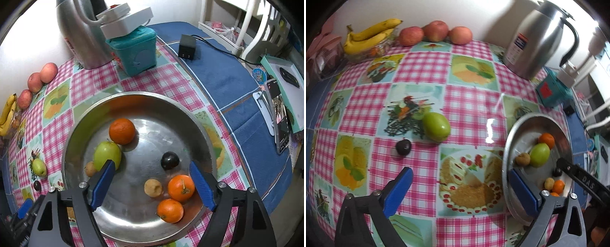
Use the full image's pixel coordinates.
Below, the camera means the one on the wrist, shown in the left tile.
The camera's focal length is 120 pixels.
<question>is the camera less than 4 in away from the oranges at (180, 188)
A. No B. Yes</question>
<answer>A</answer>
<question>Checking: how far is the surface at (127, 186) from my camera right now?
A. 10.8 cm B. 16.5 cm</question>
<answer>B</answer>
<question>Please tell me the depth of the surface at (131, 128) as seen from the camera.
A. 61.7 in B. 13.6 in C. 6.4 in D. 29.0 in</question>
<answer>C</answer>
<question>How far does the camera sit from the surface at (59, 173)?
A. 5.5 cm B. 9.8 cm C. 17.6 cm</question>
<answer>C</answer>
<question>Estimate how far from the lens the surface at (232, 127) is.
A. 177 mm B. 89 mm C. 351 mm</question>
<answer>A</answer>
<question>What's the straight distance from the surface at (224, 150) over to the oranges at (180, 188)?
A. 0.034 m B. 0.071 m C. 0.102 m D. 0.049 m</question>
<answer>C</answer>
